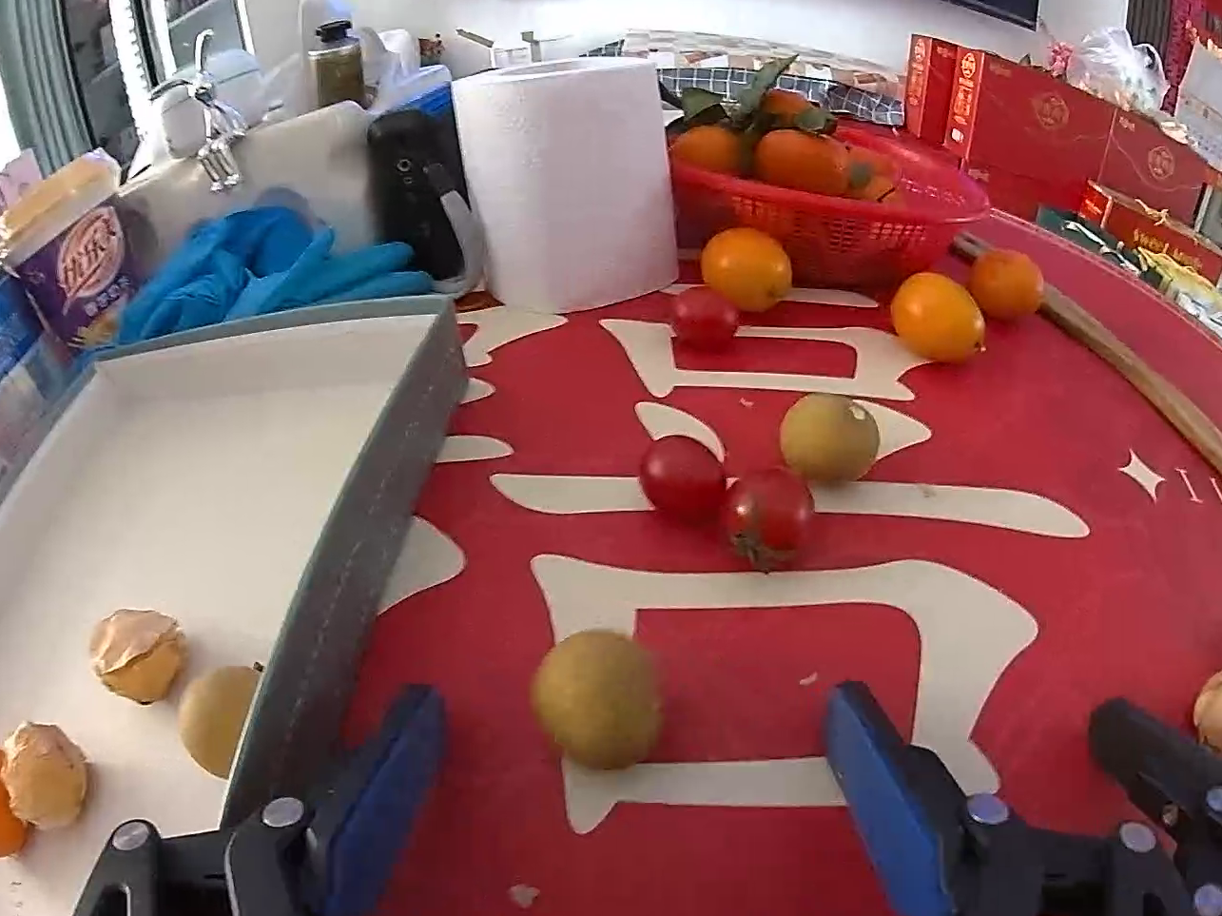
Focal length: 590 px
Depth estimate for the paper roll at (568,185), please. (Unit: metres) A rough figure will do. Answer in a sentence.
It's roughly 0.18 m from the lens.
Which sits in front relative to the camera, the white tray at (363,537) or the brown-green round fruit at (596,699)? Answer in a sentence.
The nearer one is the brown-green round fruit.
